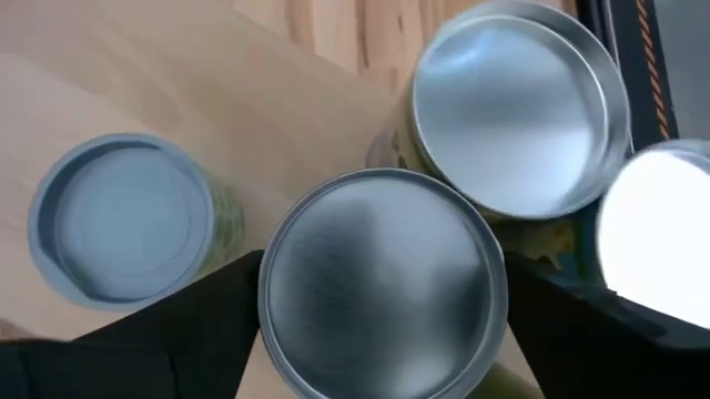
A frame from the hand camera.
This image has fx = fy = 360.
Does the silver-topped can at <383, 283> fail to be nearer the lens than the blue-grey-topped can at <120, 220>?
no
If the robot grabbed the silver-topped can at <383, 283> when it meant to grab the blue-grey-topped can at <120, 220>, did it err to the right or left?
right
In a depth image where larger numbers mean farther from the camera, which would have the smaller value, the blue-grey-topped can at <120, 220> or the silver-topped can at <383, 283>?
the silver-topped can
In image pixels, stepping by dx = x of the silver-topped can at <383, 283> minus x of the blue-grey-topped can at <120, 220> moves you which way, right or left?
right
